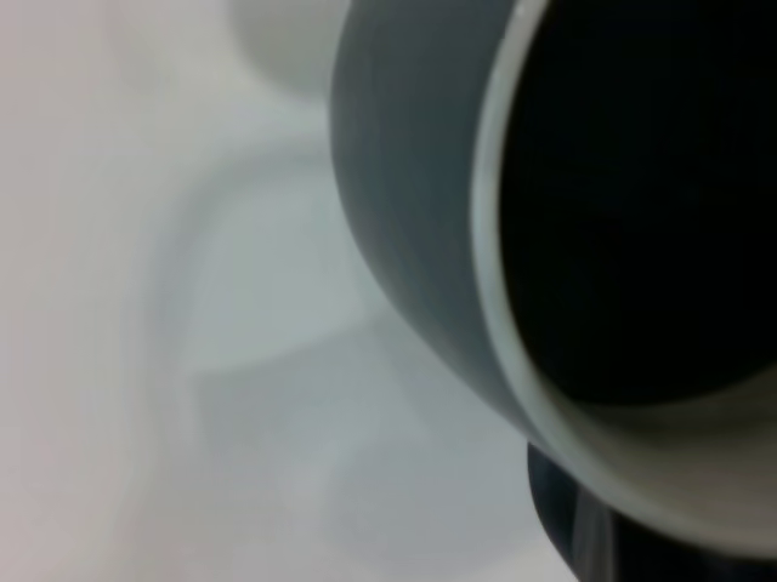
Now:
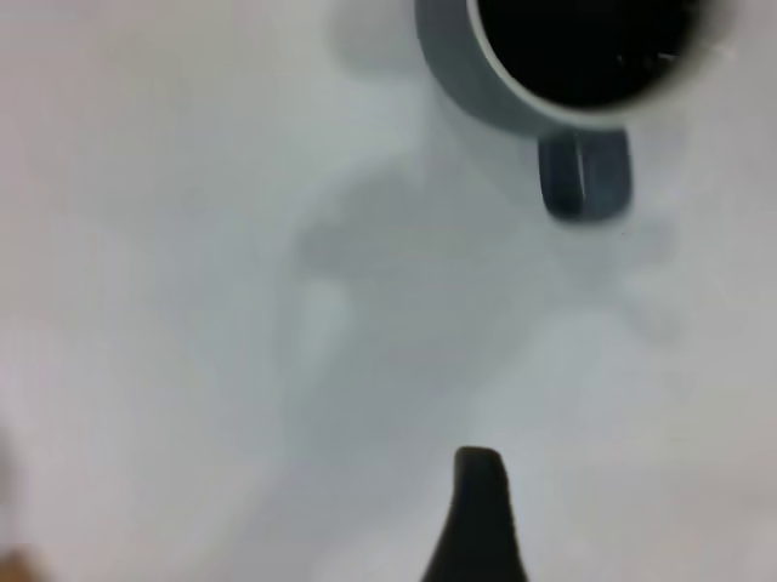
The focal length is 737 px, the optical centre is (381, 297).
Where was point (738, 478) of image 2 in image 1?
out of view
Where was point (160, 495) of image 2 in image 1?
out of view
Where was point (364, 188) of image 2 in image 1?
out of view
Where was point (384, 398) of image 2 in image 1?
out of view
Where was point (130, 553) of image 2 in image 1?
out of view
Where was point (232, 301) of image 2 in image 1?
out of view
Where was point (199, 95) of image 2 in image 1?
out of view
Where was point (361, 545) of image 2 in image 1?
out of view
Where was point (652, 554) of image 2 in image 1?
out of view
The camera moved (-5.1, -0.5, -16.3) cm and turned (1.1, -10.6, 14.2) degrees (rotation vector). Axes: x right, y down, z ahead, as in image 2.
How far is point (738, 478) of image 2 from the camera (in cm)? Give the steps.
Match in image 1: out of view, so can't triangulate
Estimated depth ≈ 36.9 cm
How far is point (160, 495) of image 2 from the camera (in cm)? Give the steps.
Match in image 1: out of view, so can't triangulate
Estimated depth ≈ 35.5 cm
